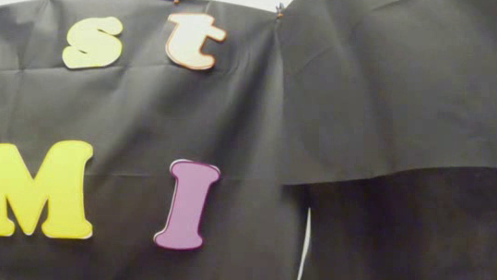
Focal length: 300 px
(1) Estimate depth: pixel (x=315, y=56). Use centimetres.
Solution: 77.8 cm
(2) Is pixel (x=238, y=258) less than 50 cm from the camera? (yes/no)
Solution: no
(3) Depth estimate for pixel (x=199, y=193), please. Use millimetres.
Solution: 813 mm
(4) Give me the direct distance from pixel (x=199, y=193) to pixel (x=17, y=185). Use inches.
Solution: 20.9 in
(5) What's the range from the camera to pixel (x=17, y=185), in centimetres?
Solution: 63.5 cm
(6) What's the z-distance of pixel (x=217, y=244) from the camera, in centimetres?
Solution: 79.9 cm
